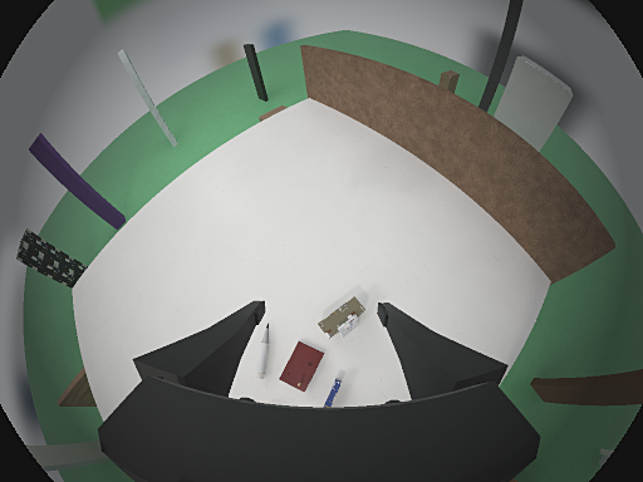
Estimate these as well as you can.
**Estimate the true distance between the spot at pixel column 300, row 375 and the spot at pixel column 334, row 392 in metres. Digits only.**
0.078

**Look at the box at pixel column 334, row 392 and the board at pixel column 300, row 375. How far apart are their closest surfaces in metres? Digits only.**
0.044

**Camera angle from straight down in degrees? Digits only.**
27

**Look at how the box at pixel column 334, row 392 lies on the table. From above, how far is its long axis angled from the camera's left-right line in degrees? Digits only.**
68

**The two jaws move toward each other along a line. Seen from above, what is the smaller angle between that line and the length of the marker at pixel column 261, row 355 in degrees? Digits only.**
84

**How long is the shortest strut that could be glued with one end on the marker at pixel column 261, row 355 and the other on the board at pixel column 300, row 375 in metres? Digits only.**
0.033

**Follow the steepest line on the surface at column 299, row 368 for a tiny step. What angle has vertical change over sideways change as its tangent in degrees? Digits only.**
0

